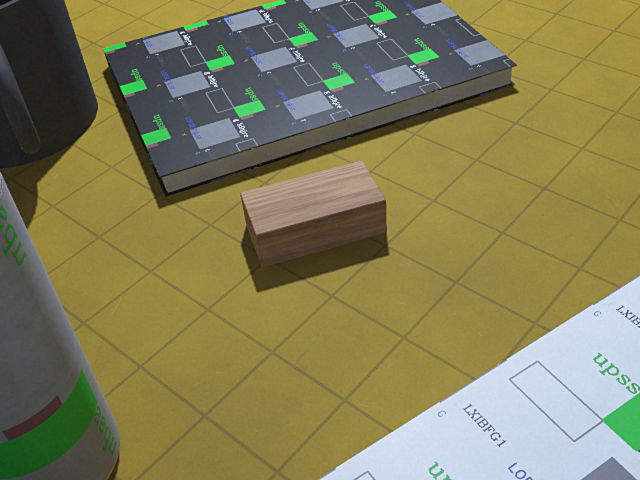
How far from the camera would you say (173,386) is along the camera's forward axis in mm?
318

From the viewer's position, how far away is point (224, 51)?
18.79 inches

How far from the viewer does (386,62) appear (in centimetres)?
45.5

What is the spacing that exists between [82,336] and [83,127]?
0.154 metres

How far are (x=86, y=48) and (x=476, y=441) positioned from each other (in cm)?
38.4

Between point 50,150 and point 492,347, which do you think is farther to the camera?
point 50,150

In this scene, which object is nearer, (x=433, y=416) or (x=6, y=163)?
(x=433, y=416)

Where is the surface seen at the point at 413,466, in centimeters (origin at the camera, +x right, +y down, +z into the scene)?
(3.0, 7.3, 25.5)

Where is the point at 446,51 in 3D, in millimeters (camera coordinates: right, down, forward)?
(74, -110, 458)

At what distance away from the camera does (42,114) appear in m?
0.421

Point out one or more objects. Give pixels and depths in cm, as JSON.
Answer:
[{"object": "block", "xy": [314, 213], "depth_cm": 35.5}]

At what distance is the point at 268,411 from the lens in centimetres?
30.6

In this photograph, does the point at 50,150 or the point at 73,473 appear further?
the point at 50,150

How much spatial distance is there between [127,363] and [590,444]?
0.184 meters

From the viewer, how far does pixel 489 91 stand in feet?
1.469

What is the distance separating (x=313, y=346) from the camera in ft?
1.074

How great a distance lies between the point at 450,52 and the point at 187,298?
0.218m

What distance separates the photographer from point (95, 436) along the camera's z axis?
0.893 ft
